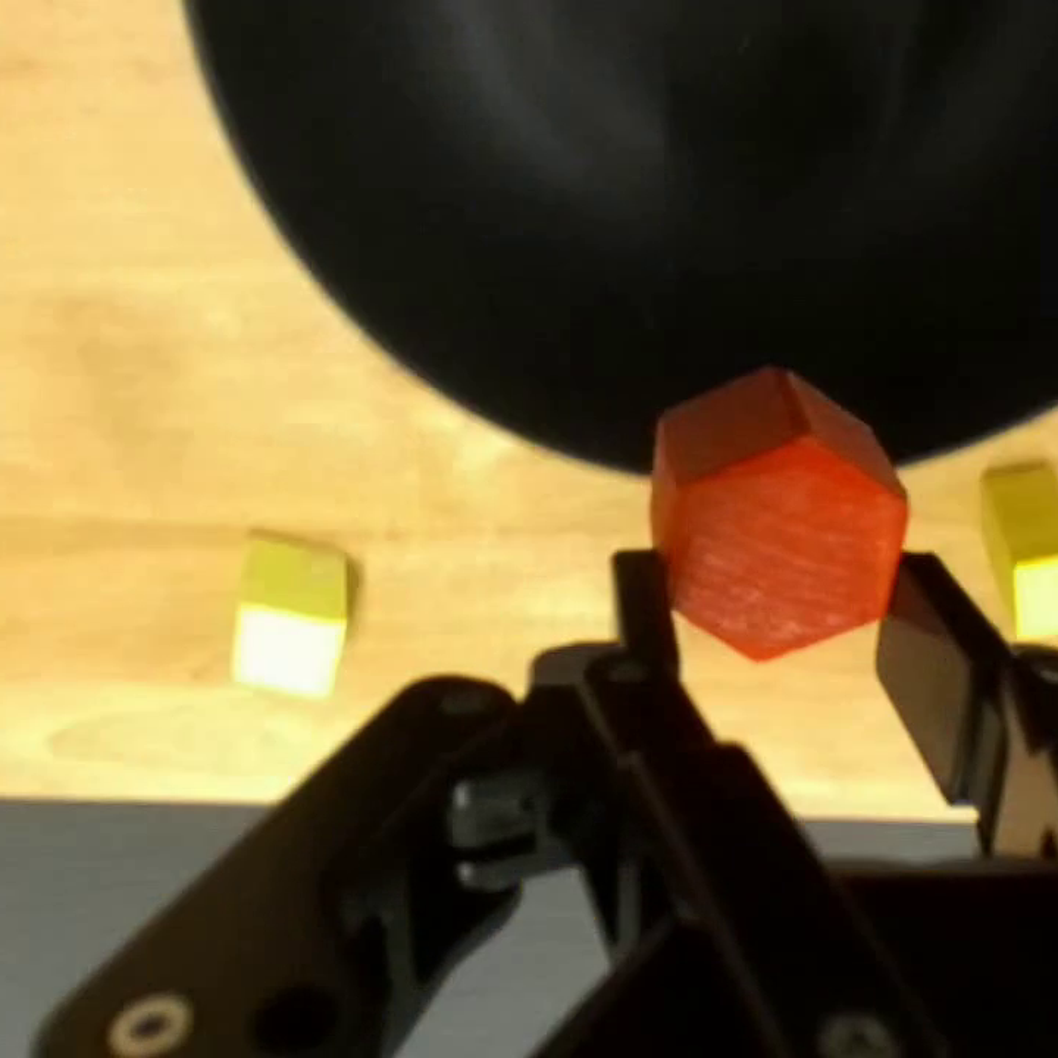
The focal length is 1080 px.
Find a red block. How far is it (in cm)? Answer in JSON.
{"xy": [783, 537], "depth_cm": 15.6}
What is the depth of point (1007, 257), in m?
0.205
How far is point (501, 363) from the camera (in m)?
0.201
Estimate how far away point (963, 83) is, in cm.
21.2
